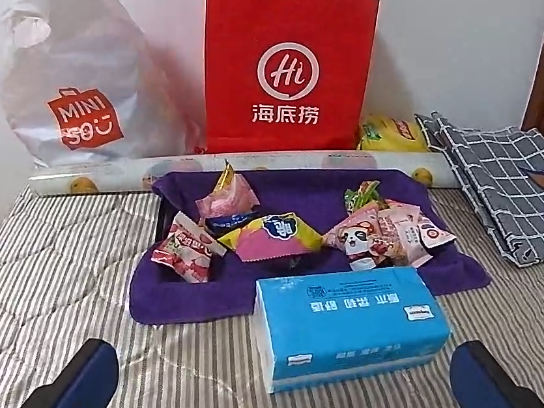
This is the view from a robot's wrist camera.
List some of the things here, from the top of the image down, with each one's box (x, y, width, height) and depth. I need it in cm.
1. yellow snack package: [358, 116, 70, 37], 63.9 cm
2. purple towel: [129, 169, 361, 155], 35.9 cm
3. pink snack package: [197, 173, 62, 47], 44.7 cm
4. green snack package: [345, 181, 41, 33], 47.7 cm
5. pink snack package: [387, 200, 69, 48], 43.7 cm
6. pink snack package: [322, 201, 56, 48], 45.1 cm
7. pink snack package: [383, 207, 49, 61], 44.4 cm
8. pink snack package: [150, 212, 76, 71], 39.7 cm
9. yellow snack package: [219, 212, 104, 49], 39.3 cm
10. pink snack package: [339, 221, 42, 49], 40.8 cm
11. blue tissue pack: [251, 267, 199, 126], 30.7 cm

